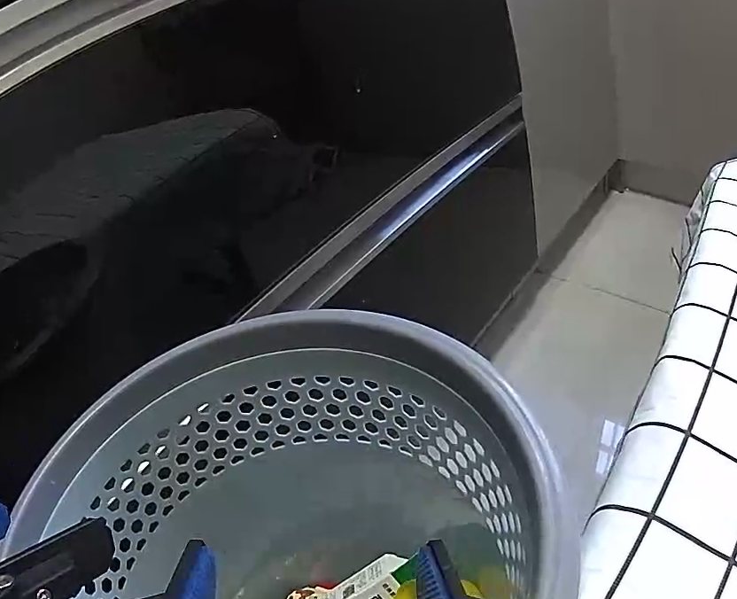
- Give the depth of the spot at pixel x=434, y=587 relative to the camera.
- 9.9 cm
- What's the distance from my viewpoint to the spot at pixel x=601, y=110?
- 101.7 cm
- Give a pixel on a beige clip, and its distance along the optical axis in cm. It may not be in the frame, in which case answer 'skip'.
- skip
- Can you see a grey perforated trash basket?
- yes
